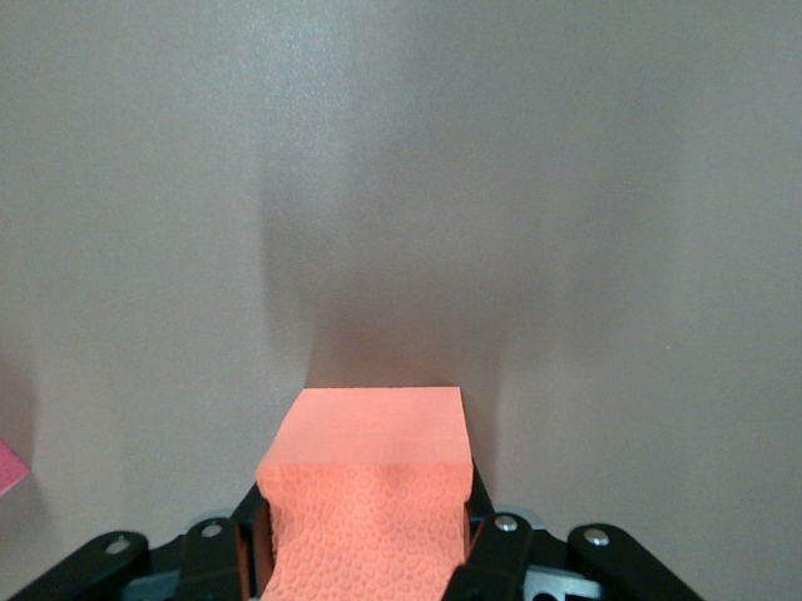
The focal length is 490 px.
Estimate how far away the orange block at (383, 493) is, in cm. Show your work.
Real size ≈ 5.3 cm
Opposite edges: (262, 493), (469, 493)
Size in pixels = 469 - 262 = 207 px
Depth = focal length · real size / size in pixels = 490 · 5.3 / 207 = 12.5 cm
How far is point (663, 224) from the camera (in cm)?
17.3
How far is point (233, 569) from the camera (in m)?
0.094
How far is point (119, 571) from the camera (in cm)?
9.9
